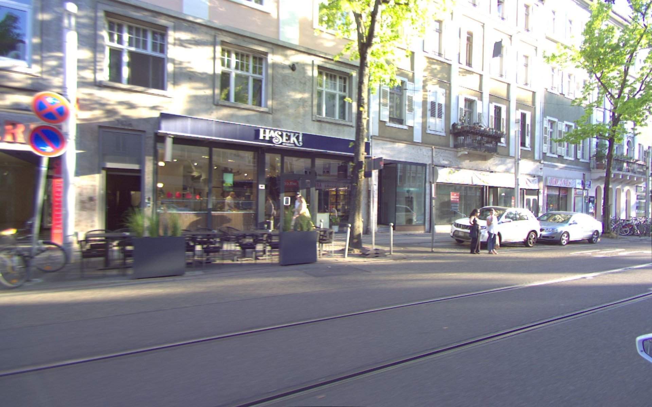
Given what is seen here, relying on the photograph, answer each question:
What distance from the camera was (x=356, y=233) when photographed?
35.9ft

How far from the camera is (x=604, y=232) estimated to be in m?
19.6

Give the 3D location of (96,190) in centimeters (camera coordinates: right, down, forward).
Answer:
(-746, -49, 1074)

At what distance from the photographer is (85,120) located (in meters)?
10.5

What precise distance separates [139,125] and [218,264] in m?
6.09

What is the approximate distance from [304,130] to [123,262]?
28.6 ft

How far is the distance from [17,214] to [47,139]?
1093 cm

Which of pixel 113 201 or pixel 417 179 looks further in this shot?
pixel 113 201

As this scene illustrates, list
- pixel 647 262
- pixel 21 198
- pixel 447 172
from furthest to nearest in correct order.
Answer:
pixel 447 172 > pixel 21 198 > pixel 647 262

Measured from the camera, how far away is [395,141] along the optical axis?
1668 cm

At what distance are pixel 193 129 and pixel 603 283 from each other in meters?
11.7

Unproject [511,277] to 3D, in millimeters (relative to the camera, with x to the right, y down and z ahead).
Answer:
(3924, 1479, 7177)

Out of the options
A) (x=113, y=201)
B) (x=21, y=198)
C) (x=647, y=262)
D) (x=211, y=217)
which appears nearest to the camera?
(x=647, y=262)

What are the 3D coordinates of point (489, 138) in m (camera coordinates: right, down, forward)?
(9.46, -3.80, 19.63)

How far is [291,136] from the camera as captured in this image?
1281cm

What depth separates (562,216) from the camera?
1771 cm

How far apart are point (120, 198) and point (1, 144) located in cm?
1486

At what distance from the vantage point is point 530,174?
22303 mm

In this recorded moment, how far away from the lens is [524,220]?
14295mm

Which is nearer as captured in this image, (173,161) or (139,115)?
(139,115)

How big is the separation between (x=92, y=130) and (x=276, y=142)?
5864 millimetres

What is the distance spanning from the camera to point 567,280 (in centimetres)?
693

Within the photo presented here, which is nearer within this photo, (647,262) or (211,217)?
(647,262)
